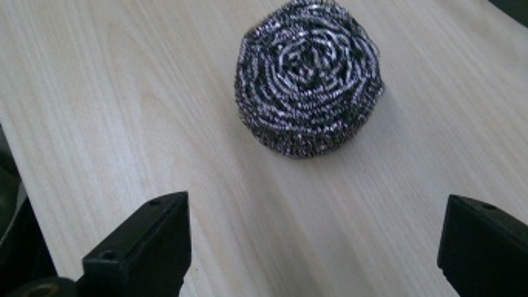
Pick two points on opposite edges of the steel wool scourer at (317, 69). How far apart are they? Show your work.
True size ≈ 5.7 cm
Edge pixels: (245, 124), (366, 33)
Size in the image = √((366 − 245)² + (124 − 33)²) = 151 px
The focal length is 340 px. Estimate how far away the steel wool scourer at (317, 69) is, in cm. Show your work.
Distance from the camera = focal length × true size ÷ size in the image = 340 × 5.7 ÷ 151 = 12.8 cm
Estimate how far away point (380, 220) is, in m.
0.151
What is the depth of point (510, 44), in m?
0.163
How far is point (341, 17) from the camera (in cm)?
12.6
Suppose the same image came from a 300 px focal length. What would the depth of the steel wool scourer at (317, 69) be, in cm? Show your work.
Distance from the camera = focal length × true size ÷ size in the image = 300 × 5.7 ÷ 151 = 11.3 cm
